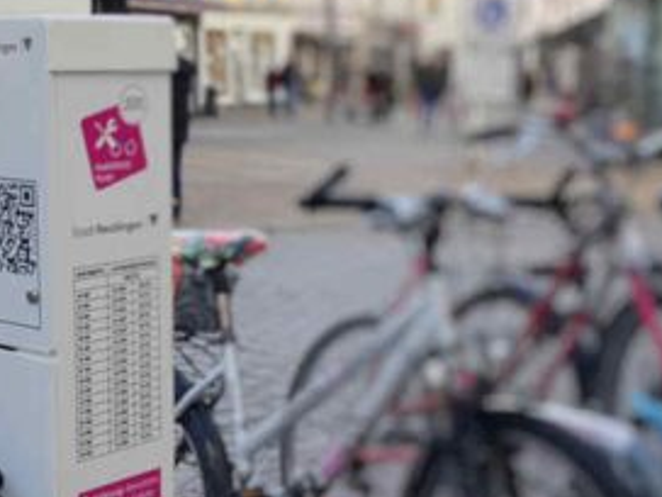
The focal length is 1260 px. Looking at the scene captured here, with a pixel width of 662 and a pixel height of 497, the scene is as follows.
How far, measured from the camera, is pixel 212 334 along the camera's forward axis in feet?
10.6

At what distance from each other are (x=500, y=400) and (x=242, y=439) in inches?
28.1

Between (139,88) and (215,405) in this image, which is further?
(215,405)

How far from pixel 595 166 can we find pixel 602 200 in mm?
164

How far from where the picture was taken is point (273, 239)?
35.3 ft

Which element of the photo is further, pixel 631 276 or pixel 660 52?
pixel 660 52

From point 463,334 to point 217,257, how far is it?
0.65 m

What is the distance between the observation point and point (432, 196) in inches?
132

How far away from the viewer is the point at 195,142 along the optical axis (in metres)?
3.55

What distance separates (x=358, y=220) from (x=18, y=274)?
416 inches

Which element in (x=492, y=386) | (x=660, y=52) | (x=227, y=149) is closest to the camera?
(x=492, y=386)

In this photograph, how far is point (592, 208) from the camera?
440cm

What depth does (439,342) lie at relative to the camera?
2.92m

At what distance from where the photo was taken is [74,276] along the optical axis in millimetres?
1897

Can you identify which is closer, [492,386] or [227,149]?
[492,386]

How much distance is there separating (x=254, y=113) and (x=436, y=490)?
1.88 meters

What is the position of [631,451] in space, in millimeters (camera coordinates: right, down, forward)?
(619, 419, 2635)

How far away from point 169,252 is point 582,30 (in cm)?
3227

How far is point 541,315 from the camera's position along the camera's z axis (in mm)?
4188

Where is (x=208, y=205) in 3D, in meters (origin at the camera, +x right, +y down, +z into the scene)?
(-0.45, -0.16, 4.63)

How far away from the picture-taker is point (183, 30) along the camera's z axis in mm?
3379

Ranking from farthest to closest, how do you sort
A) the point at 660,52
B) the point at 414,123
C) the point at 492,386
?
the point at 414,123, the point at 660,52, the point at 492,386

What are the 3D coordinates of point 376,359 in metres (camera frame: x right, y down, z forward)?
(0.11, 0.27, 3.14)
